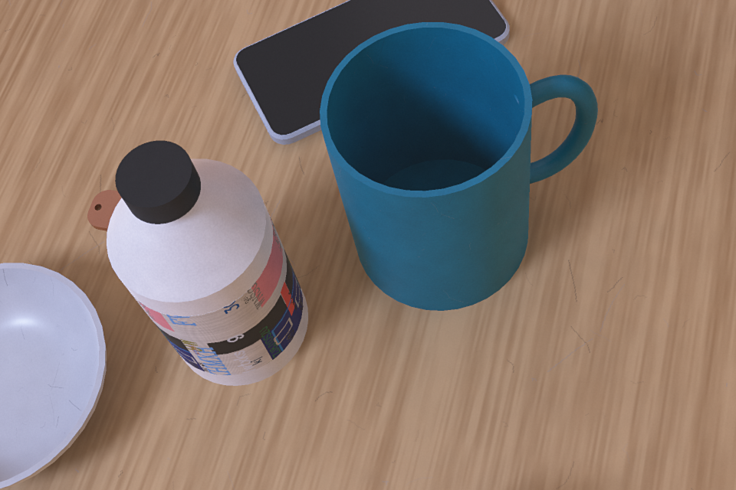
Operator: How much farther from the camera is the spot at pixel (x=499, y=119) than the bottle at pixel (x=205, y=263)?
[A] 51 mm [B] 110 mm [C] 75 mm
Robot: C
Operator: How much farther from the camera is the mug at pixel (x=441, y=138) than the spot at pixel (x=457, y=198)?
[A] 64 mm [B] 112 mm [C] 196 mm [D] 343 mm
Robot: B
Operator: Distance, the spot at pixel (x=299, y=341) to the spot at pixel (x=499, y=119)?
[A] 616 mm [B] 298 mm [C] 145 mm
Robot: C
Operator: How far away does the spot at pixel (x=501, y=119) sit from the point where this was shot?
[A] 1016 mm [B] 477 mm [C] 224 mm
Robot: B
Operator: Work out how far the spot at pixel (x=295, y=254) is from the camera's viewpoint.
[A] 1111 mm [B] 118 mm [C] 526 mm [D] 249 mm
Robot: C
